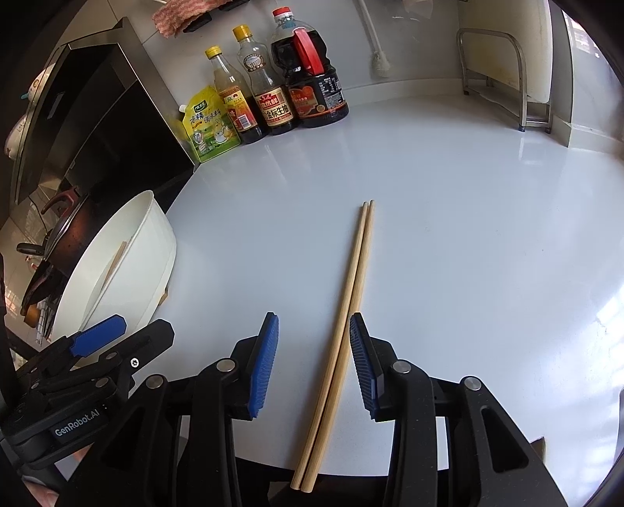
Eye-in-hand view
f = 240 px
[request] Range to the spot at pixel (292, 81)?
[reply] around 13.4 inches
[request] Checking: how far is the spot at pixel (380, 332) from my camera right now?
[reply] around 5.9 inches
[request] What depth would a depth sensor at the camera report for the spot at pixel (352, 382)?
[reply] around 5.3 inches
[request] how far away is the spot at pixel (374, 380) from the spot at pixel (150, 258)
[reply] around 9.8 inches
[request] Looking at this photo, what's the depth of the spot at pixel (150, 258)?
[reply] around 8.5 inches
